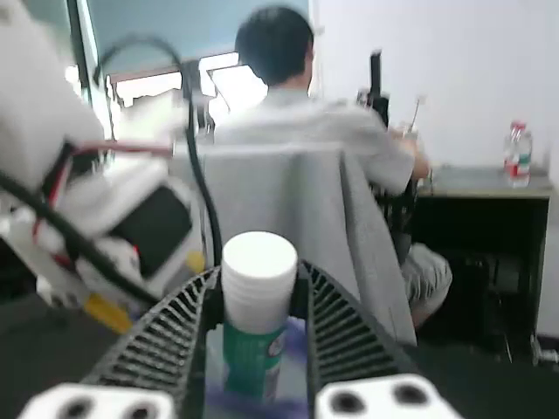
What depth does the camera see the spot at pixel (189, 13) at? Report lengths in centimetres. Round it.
Around 227 centimetres
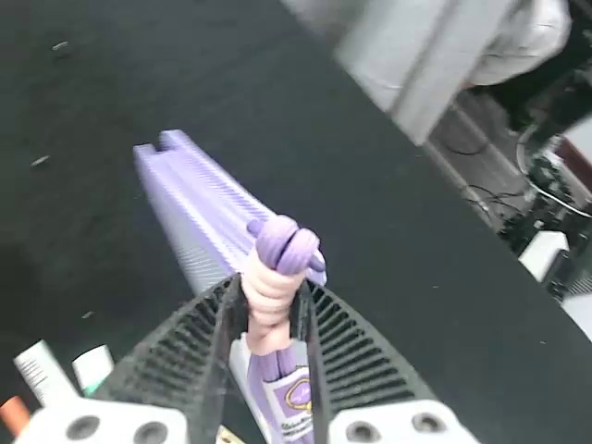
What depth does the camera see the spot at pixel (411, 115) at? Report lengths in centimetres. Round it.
Around 68 centimetres
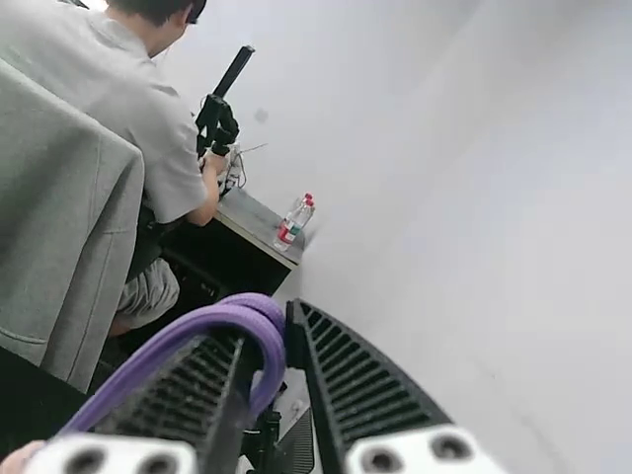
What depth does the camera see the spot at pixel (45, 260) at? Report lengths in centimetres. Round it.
Around 65 centimetres
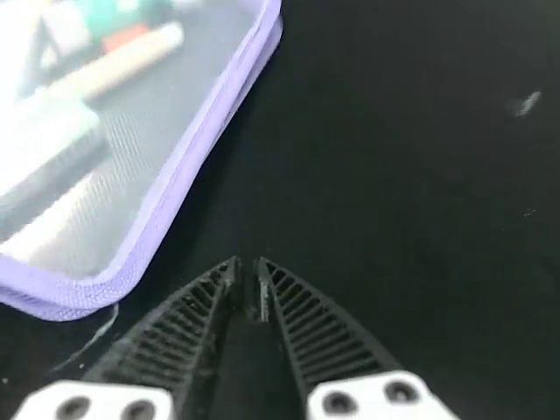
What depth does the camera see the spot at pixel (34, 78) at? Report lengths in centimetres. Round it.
Around 18 centimetres
